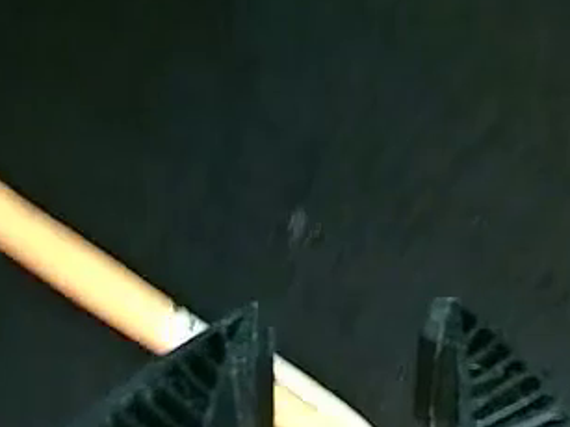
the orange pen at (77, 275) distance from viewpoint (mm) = 207
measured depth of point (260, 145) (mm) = 213
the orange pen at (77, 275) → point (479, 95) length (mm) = 113
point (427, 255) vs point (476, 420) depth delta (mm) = 116
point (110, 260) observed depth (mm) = 208
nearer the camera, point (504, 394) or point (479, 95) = point (504, 394)
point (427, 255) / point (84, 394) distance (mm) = 93
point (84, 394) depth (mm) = 209
